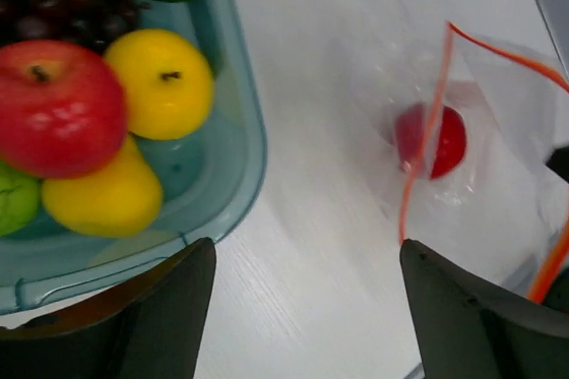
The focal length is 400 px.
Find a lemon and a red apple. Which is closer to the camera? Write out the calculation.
Lemon: pixel (114, 201), depth ≈ 26.4 cm
Red apple: pixel (57, 115), depth ≈ 20.7 cm
Depths: 20.7 < 26.4
Closer: red apple
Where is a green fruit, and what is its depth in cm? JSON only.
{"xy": [14, 191], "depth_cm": 24.9}
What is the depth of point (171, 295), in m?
0.10
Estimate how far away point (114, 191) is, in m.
0.26
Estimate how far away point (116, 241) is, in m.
0.29
